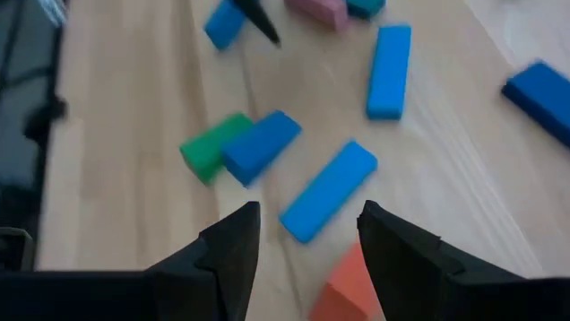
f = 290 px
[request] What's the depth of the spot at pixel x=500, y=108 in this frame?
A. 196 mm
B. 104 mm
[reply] A.
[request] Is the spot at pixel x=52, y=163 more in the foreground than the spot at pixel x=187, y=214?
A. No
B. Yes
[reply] A.
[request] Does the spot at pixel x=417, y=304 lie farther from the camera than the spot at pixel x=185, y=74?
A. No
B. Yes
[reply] A.
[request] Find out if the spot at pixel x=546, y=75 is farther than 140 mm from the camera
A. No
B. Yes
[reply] B.
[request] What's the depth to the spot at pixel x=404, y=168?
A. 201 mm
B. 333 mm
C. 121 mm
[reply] A.
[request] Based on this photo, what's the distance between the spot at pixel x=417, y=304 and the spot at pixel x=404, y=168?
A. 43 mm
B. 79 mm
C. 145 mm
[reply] C.
